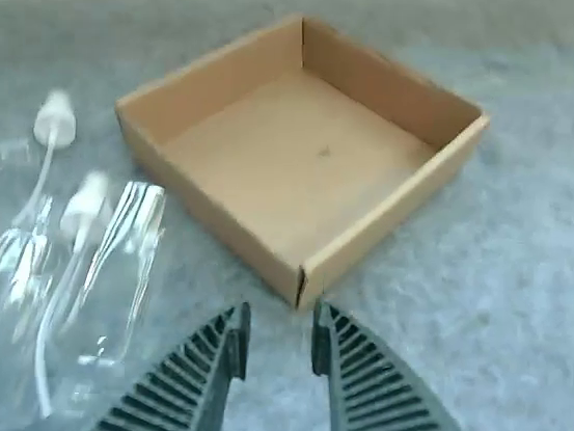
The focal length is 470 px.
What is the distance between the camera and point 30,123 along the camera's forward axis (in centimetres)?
32.3

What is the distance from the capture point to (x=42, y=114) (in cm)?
29.8

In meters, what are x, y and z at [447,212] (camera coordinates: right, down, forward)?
(0.097, -0.002, 0.283)

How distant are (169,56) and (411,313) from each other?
10.73 inches

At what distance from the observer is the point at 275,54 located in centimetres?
33.5

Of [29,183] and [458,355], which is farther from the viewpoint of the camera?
[29,183]

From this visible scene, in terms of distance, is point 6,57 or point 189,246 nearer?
point 189,246

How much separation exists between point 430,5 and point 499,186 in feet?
0.729

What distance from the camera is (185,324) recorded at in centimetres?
23.3

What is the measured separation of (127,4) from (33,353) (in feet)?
1.063

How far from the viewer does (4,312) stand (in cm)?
23.5

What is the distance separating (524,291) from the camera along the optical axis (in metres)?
0.250

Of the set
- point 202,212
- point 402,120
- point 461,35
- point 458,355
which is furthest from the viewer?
point 461,35

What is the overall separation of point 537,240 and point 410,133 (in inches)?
4.09

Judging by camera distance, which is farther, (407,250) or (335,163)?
(335,163)

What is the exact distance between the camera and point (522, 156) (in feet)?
1.038

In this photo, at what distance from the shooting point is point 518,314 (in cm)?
24.1

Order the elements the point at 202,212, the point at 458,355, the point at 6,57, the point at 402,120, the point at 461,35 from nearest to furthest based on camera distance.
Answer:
the point at 458,355 < the point at 202,212 < the point at 402,120 < the point at 6,57 < the point at 461,35

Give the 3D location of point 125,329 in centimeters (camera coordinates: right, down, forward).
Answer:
(-8.0, 5.7, 23.1)

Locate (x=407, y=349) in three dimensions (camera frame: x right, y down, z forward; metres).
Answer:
(0.059, 0.066, 0.228)

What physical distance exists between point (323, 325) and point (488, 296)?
167 millimetres

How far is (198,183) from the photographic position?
9.41 inches

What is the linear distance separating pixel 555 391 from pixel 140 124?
26.1 centimetres
